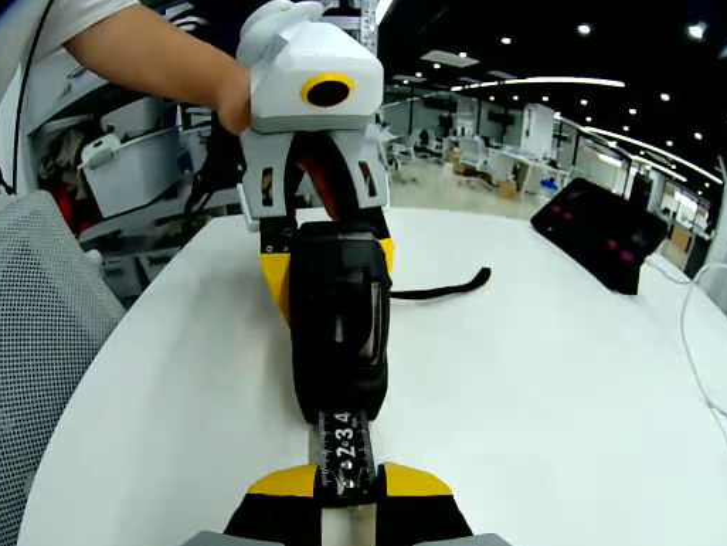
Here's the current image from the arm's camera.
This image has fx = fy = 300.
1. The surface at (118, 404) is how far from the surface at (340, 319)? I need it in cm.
The distance from the surface at (340, 319) to the surface at (118, 404) is 15.8 centimeters.
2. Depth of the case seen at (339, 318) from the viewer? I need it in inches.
The camera is separated from the case seen at (339, 318) by 4.8 inches.
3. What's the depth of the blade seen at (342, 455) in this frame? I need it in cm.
Measured from the camera, the blade seen at (342, 455) is 10.9 centimeters away.
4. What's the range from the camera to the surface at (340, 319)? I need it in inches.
Seen from the camera, the surface at (340, 319) lies at a depth of 4.8 inches.
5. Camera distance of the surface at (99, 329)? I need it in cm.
The surface at (99, 329) sits 19.0 centimeters from the camera.
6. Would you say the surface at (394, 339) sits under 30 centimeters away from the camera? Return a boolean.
True
